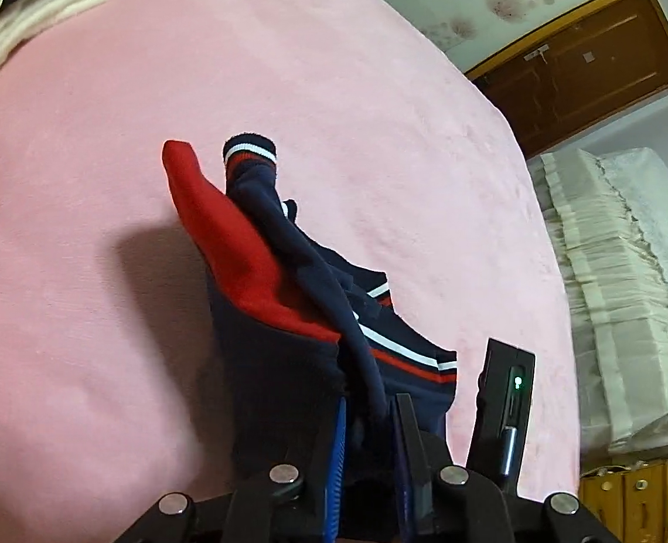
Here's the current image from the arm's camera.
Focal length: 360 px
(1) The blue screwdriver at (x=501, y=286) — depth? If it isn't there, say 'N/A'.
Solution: N/A
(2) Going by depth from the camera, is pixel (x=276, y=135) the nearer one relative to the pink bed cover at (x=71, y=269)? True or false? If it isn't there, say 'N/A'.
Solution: false
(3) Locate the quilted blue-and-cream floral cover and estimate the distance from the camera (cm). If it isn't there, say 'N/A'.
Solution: N/A
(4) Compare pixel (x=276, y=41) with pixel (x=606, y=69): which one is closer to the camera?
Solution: pixel (x=276, y=41)
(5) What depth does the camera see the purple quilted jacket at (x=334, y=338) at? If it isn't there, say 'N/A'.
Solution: N/A
